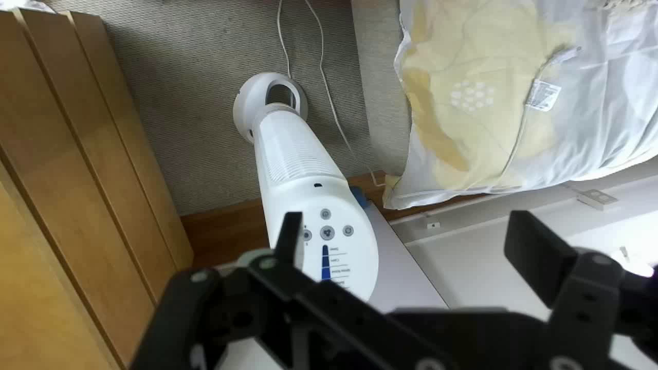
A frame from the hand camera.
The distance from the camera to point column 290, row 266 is 11.3 centimetres.
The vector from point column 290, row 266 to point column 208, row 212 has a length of 139.5 centimetres.
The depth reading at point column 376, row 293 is 108.5 centimetres.
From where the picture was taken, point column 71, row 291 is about 59.8 centimetres away.
